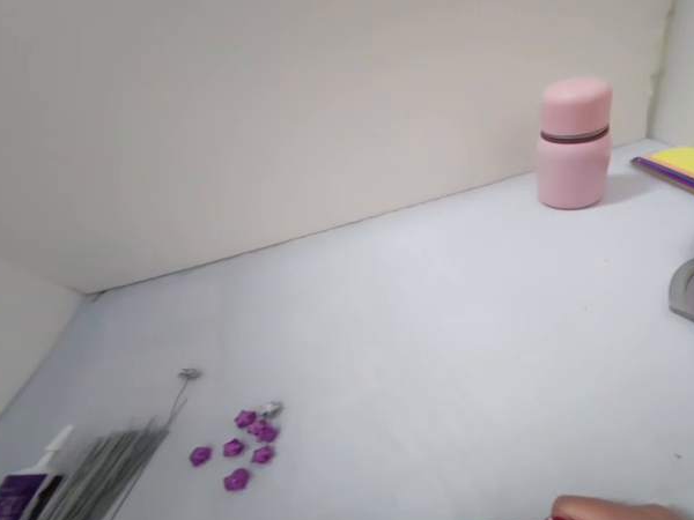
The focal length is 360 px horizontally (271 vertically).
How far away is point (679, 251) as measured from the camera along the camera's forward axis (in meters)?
0.275

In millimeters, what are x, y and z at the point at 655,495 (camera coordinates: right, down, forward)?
(172, 181, 160)

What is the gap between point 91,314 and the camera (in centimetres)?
52.2

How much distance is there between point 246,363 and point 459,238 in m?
0.267

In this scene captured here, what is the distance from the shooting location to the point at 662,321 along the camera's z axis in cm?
22.8

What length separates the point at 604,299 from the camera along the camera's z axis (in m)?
0.264

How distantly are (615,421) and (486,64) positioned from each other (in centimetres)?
64.9

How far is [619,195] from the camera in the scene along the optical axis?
36.1 cm

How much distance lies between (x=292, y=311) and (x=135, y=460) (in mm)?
181

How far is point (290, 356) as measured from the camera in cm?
35.1

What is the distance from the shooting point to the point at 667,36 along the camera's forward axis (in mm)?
354

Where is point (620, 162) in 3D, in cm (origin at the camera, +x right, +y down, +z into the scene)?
(36.7, -18.2, 41.5)

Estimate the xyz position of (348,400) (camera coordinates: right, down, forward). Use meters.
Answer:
(0.002, 0.147, 0.292)

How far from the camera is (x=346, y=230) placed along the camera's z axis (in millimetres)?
498

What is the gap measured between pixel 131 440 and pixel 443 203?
0.426 metres

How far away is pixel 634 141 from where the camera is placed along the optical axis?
45.8 centimetres

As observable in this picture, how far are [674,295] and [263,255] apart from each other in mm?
455
